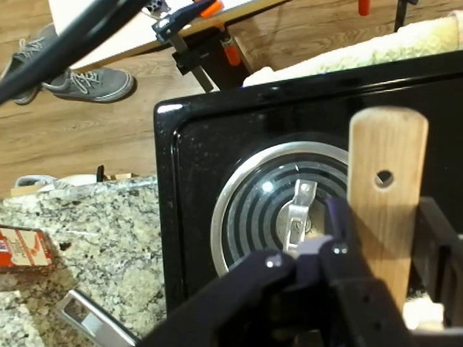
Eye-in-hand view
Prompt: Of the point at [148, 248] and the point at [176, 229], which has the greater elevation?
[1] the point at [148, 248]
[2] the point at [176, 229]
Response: 2

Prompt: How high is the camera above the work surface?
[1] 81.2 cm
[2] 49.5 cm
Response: 2

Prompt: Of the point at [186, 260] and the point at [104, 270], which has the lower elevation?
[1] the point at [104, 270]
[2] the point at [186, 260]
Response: 1

